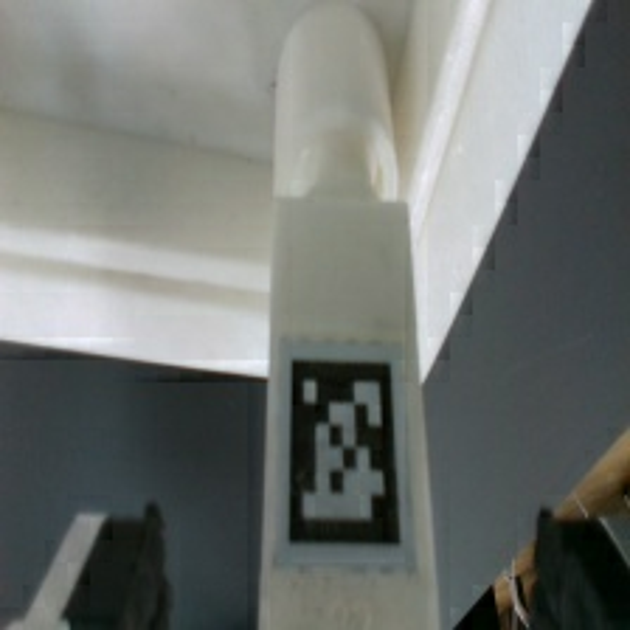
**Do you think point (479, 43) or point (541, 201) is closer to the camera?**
point (479, 43)

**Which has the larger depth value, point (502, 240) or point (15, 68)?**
point (502, 240)

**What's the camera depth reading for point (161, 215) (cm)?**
13.3 centimetres

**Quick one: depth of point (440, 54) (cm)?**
10.3 centimetres

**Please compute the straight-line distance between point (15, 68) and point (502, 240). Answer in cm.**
16.5 centimetres

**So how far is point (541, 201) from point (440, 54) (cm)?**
8.1 centimetres

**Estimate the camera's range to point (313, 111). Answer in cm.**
11.2 centimetres

